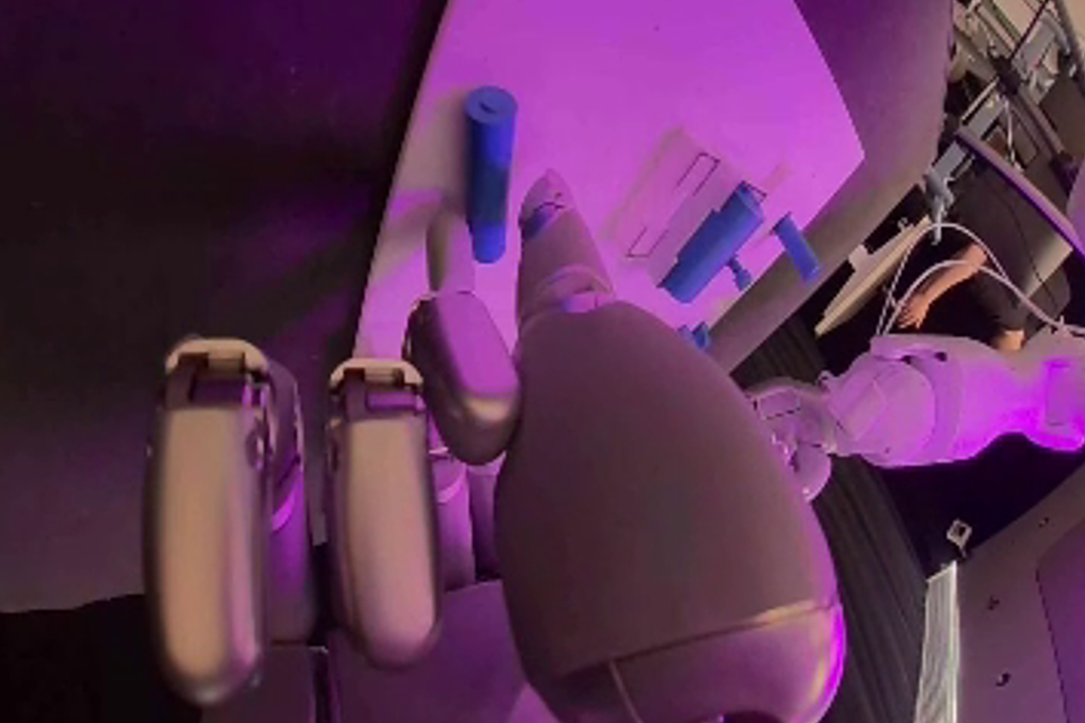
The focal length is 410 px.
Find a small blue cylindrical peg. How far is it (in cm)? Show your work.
Pixel: (488, 166)
Endpoints: (490, 87), (490, 261)
Size in pixels = 261 - 87 = 174 px
Physical size ≈ 5.0 cm
Distance from the camera = focal length × physical size / size in pixels = 410 × 5.0 / 174 = 11.8 cm
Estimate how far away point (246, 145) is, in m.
0.090
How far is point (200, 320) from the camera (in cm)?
12.0
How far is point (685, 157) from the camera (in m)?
0.164
